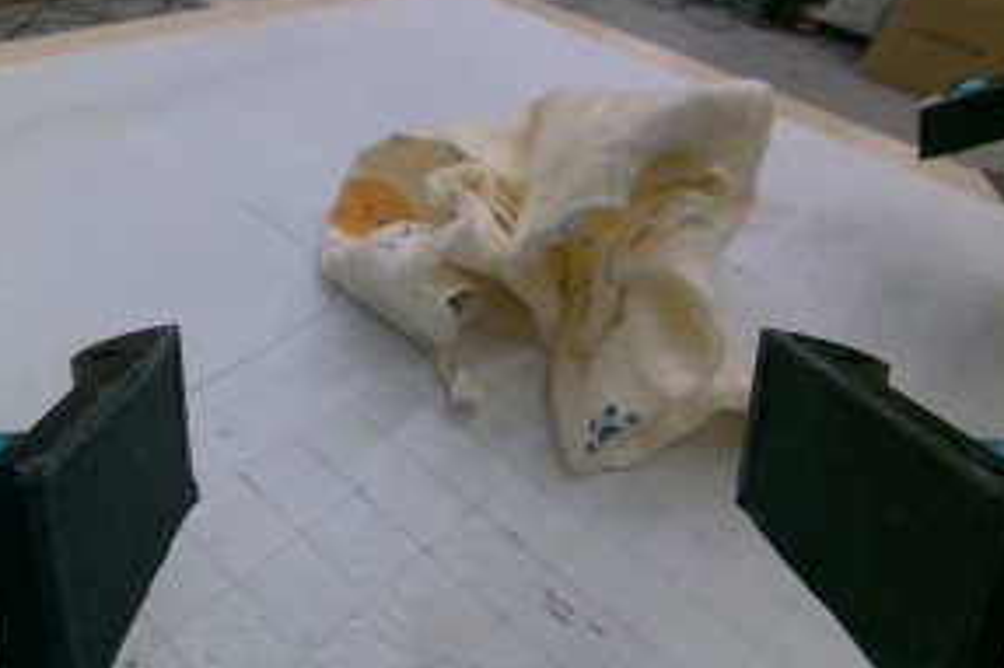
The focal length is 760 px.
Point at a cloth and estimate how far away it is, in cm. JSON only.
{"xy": [575, 201], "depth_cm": 21.3}
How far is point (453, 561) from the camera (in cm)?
18.5
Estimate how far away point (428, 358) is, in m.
0.24
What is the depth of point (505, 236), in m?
0.23
